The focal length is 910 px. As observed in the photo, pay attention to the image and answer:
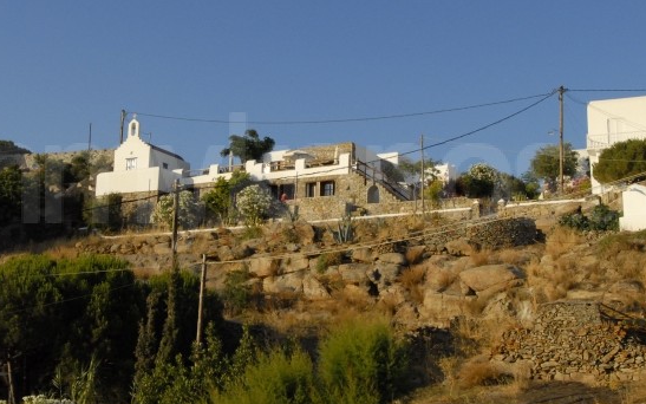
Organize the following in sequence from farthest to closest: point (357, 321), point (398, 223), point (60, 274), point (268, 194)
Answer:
point (268, 194) > point (398, 223) > point (60, 274) > point (357, 321)

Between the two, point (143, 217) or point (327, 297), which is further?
point (143, 217)

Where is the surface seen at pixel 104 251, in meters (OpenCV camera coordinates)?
(-9.94, 2.23, 41.56)

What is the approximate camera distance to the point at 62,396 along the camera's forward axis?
73.9ft

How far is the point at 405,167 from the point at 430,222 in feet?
44.5

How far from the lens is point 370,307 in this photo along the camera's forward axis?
29846 millimetres

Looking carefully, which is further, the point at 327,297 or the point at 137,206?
the point at 137,206

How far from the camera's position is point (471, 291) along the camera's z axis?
29.5m

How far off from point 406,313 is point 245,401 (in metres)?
18.6

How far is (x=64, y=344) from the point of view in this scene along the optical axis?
25.3 m

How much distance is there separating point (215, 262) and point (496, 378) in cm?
1391

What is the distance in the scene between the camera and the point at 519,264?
30660 millimetres

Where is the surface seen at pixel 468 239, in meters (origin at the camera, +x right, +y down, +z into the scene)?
(5.32, 1.36, 33.39)

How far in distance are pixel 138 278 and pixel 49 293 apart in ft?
21.3

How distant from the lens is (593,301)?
24215 mm

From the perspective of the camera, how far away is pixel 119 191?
48.8 m

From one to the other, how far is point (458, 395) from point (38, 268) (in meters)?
14.4

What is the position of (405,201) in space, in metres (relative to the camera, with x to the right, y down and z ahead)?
(3.73, -0.03, 41.02)

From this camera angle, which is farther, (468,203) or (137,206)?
(137,206)

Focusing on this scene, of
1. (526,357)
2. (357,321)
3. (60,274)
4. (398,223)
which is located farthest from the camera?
(398,223)

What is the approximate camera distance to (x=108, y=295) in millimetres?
26781

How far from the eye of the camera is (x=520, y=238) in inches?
1308

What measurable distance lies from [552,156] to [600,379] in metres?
27.5
